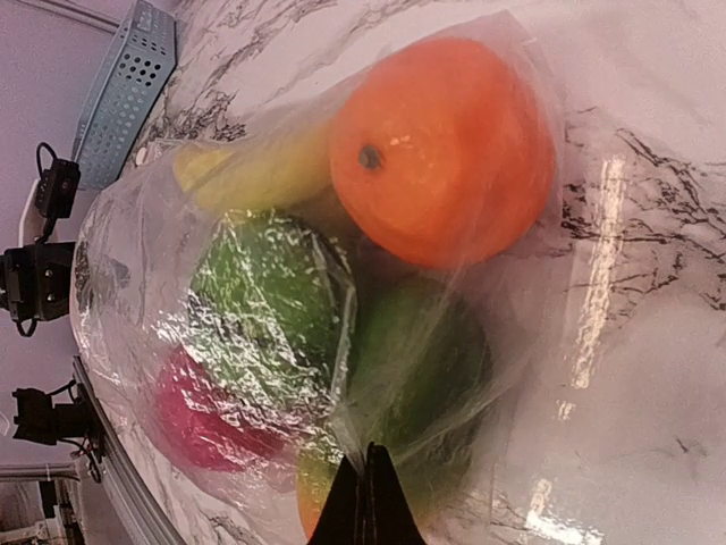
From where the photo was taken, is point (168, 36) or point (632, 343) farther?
point (168, 36)

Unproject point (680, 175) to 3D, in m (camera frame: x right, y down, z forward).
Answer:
(0.115, -0.033, 0.101)

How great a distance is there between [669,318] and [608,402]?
0.04m

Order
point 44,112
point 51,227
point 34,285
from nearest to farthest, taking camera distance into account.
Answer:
point 34,285 < point 51,227 < point 44,112

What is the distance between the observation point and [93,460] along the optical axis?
50.0cm

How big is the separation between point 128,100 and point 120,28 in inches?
8.22

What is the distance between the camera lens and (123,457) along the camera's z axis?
0.42 m

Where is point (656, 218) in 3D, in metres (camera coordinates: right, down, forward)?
(0.105, -0.018, 0.107)

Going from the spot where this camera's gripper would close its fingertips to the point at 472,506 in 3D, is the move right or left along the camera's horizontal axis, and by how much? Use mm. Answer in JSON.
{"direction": "right", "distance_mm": 48}

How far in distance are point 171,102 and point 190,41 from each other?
9.9cm

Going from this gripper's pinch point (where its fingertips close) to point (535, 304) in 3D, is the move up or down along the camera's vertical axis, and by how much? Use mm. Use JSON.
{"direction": "up", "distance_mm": 39}

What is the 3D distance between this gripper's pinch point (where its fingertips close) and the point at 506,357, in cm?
7.5

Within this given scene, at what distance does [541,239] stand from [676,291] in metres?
0.06

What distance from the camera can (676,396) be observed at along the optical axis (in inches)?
3.73

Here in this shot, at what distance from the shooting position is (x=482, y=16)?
160mm

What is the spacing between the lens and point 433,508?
142 millimetres

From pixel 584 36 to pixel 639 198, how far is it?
0.246 ft

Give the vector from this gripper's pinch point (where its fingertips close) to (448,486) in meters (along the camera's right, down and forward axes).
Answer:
(0.038, 0.038, 0.049)

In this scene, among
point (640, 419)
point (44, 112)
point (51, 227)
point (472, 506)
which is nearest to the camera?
point (640, 419)

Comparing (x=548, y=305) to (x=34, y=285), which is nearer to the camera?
(x=548, y=305)

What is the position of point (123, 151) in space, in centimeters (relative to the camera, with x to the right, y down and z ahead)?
(-36.1, -18.5, 52.0)

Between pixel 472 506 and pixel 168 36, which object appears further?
pixel 168 36

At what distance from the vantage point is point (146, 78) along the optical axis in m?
0.44

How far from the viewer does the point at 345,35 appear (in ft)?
0.74

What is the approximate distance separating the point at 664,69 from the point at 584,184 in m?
0.06

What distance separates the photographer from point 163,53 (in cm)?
43.6

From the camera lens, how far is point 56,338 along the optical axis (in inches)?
26.65
